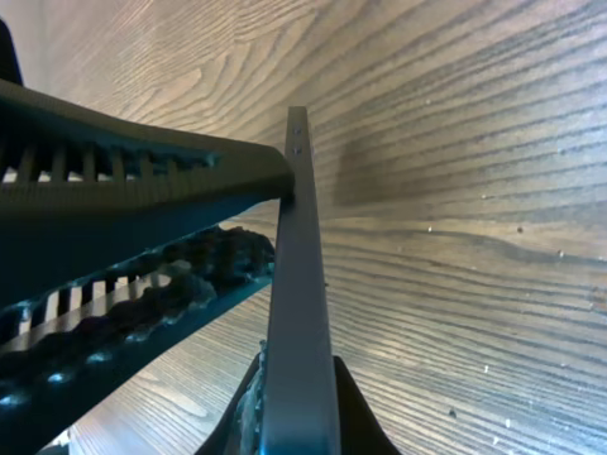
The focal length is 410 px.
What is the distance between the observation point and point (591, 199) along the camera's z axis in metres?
0.14

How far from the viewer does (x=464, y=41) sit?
0.569 feet

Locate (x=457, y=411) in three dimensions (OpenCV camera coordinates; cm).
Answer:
(7.0, 8.4, 18.6)

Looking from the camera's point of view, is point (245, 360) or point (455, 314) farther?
point (245, 360)

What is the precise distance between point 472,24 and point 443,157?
5.6 cm

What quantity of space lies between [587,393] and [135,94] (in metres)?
0.43

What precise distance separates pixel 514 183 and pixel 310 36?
0.477ft

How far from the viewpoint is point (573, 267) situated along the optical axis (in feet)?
0.49

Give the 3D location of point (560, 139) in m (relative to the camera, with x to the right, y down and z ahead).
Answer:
(0.096, -0.033, 0.150)

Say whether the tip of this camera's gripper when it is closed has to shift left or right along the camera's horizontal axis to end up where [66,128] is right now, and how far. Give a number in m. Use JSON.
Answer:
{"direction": "left", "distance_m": 0.050}

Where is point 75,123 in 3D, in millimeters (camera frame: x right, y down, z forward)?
(-46, -21, 83)

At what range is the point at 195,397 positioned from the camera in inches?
14.24

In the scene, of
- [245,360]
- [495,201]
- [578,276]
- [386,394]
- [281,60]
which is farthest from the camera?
[245,360]

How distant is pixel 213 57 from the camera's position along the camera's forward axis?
0.31 m

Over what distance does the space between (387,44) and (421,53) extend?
2.1 cm

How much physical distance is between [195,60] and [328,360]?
32.2 cm

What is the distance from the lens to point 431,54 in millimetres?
185

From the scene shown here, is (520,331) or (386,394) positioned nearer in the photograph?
(520,331)

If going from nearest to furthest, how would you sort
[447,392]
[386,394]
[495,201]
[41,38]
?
1. [495,201]
2. [447,392]
3. [386,394]
4. [41,38]

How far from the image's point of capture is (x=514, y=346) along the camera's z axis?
166 mm

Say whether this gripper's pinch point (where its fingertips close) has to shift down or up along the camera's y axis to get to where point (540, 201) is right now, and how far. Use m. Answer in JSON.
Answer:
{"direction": "up", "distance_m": 0.044}

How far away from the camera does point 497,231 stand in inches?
6.62

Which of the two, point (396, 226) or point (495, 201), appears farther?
point (396, 226)

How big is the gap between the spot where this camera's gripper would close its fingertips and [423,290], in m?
0.11

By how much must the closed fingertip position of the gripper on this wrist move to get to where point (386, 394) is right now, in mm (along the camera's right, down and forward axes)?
(42, 53, 118)

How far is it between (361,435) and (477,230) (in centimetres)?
13.5

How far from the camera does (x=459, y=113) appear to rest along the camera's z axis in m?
0.18
